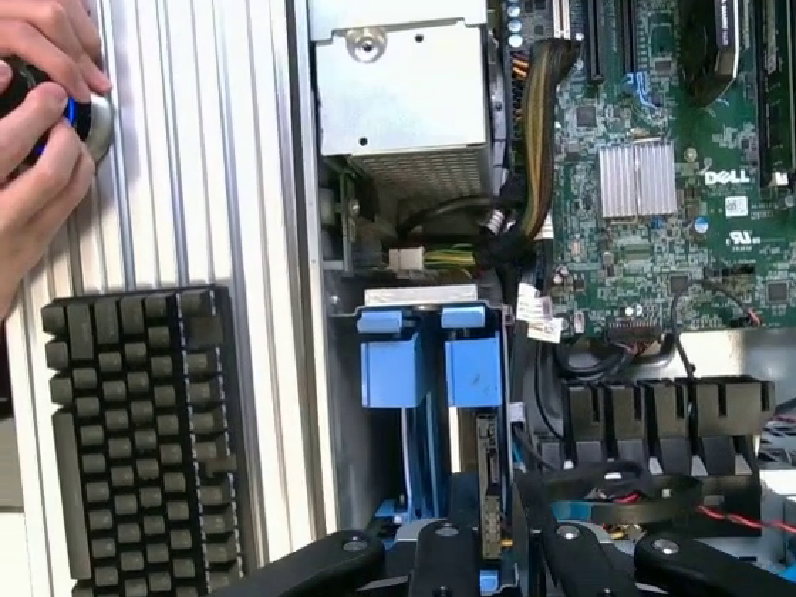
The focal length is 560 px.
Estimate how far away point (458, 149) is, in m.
0.213
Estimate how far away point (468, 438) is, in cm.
22.9
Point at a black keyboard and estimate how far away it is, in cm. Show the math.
Position in the image: (141, 455)
Edges: (60, 474), (239, 457)
Size in pixels = sqrt((239 - 60)^2 + (474 - 457)^2) = 180 px
Actual size: about 12.3 cm
Distance from the camera = focal length * actual size / size in pixels = 560 * 12.3 / 180 = 38.3 cm
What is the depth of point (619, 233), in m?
0.348
